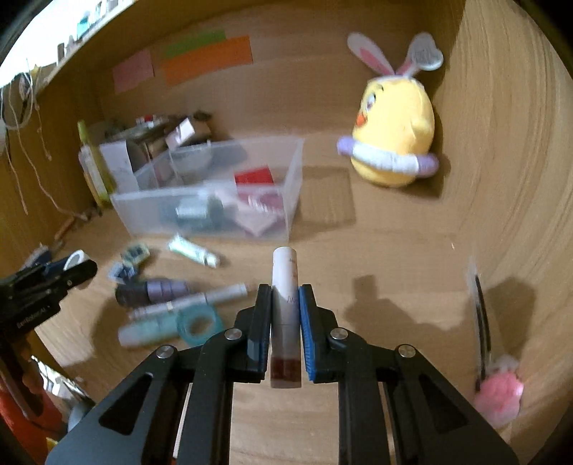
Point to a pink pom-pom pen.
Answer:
(496, 390)

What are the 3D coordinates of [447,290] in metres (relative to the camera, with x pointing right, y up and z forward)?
(0.165, -0.052, 0.171)

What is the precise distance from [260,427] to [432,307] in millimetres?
174

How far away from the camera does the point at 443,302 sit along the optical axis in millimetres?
162

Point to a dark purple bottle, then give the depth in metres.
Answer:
(152, 292), 0.185 metres

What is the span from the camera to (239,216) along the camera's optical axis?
0.23 m

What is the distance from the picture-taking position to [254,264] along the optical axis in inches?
9.04

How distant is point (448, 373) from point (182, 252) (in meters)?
0.30

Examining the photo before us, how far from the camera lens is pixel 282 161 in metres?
0.34

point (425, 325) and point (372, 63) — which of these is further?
point (372, 63)

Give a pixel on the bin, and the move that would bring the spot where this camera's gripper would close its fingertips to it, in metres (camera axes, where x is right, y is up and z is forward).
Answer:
[294, 172], offset (0.012, 0.106, 0.098)

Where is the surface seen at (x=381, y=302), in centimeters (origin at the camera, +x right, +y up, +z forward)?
(8.8, -5.7, 17.7)

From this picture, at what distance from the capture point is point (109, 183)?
0.37 meters

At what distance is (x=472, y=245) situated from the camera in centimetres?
19.3

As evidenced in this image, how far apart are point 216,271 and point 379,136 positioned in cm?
26.1

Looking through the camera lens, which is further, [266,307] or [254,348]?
[266,307]

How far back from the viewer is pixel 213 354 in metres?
0.06

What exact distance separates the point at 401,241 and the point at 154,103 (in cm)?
57.4

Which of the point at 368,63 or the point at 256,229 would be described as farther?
the point at 368,63

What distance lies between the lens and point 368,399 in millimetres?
44
